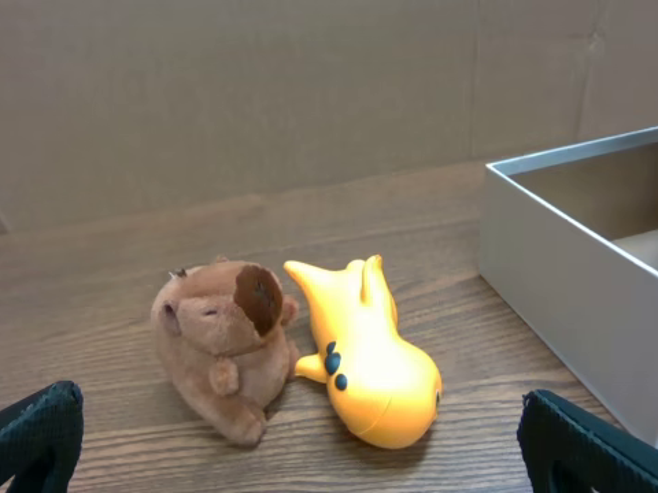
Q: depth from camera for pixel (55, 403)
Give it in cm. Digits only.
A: 8.2
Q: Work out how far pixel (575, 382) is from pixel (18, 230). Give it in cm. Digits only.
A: 69.4
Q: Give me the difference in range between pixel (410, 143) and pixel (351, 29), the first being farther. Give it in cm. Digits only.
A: 8.0
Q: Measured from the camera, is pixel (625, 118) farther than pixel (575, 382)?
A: yes
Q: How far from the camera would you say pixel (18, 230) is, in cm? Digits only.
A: 61.4
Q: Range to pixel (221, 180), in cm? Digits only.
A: 59.7
